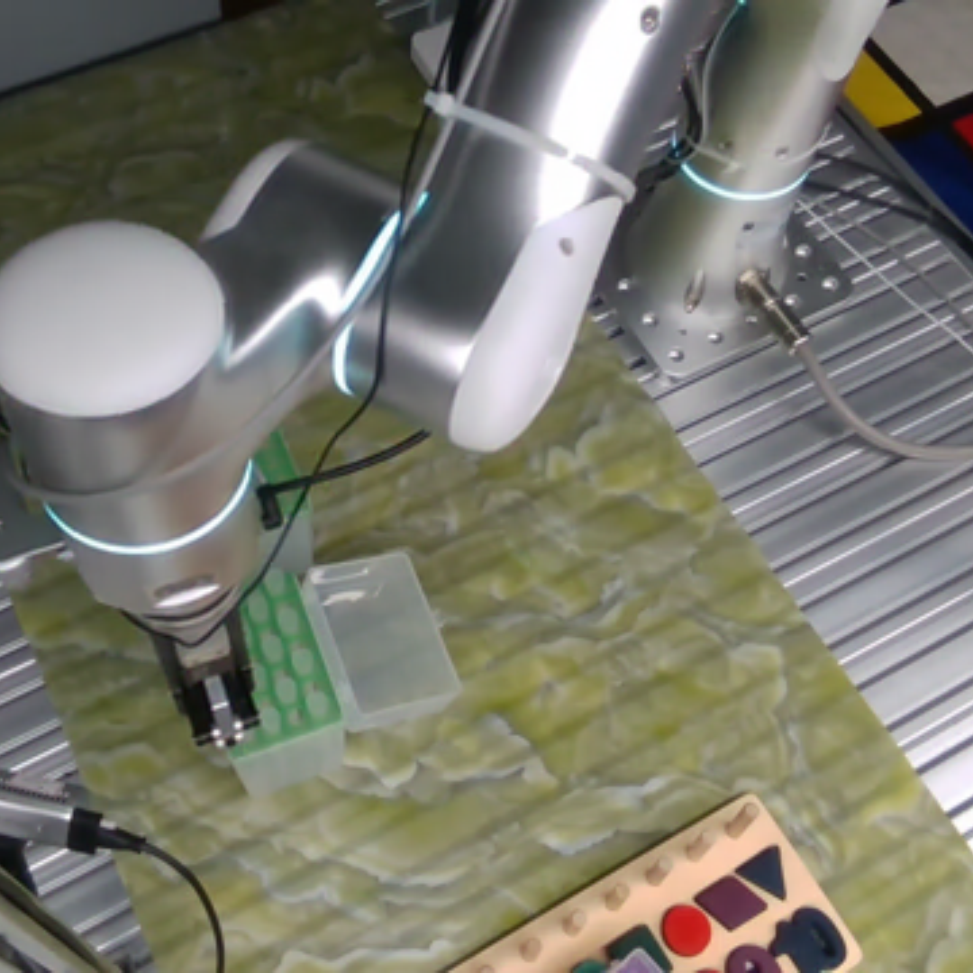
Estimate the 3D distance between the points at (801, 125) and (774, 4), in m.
0.13
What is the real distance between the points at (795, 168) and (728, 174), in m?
0.06
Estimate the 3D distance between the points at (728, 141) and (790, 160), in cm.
5.9
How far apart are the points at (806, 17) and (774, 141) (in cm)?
13.2
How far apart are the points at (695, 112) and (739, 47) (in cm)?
7.8
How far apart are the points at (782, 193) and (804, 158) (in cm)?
3.8
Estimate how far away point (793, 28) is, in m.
0.92
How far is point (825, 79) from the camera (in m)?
0.96
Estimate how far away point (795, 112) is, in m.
0.99
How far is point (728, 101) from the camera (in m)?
1.00
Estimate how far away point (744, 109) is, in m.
1.00
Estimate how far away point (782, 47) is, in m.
0.94
